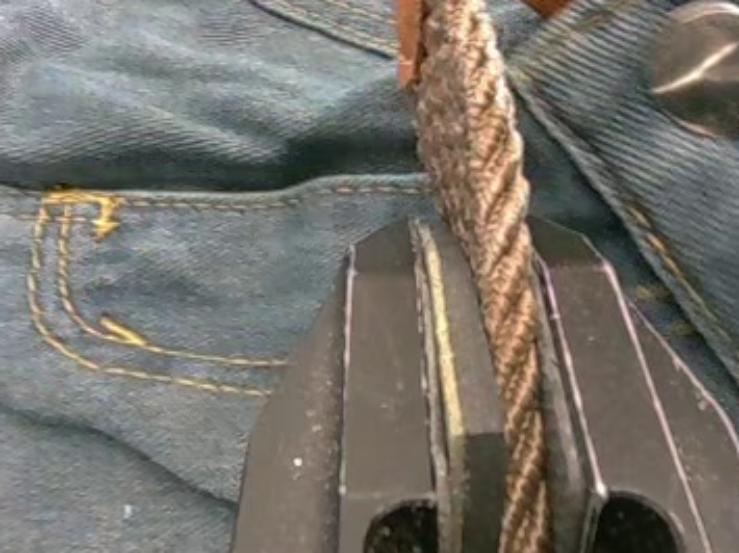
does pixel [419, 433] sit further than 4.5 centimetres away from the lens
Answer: Yes
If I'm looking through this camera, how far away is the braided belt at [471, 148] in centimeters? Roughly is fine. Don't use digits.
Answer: Eight centimetres
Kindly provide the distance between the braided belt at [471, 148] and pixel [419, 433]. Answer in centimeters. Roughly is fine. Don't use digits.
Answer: Three centimetres
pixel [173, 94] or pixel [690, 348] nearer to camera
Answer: Pixel [690, 348]
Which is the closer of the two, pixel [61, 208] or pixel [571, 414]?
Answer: Pixel [571, 414]
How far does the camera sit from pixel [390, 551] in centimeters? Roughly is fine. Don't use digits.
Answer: Six centimetres
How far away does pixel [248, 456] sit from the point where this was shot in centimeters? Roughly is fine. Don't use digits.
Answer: Seven centimetres
